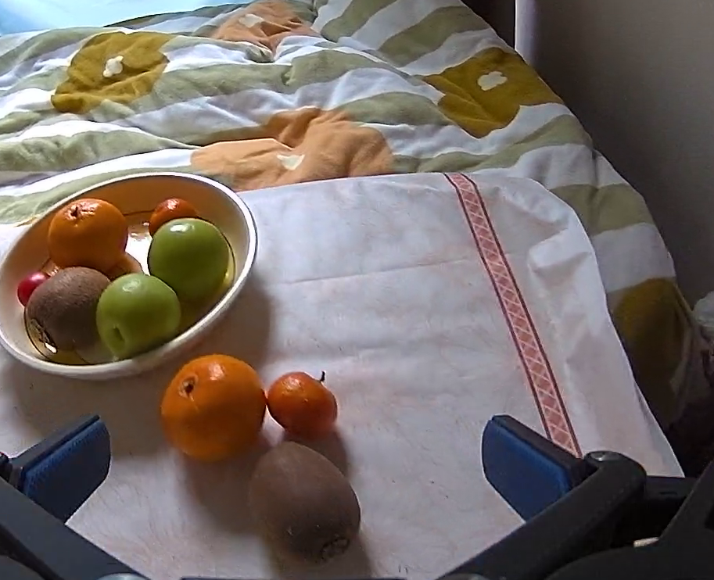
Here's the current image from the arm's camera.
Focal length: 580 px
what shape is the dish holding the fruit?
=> round and shallow
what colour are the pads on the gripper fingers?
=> the pads on the gripper fingers are blue.
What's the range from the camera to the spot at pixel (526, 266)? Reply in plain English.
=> The spot at pixel (526, 266) sits about 16.3 inches away.
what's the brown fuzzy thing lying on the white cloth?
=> it's a kiwi.
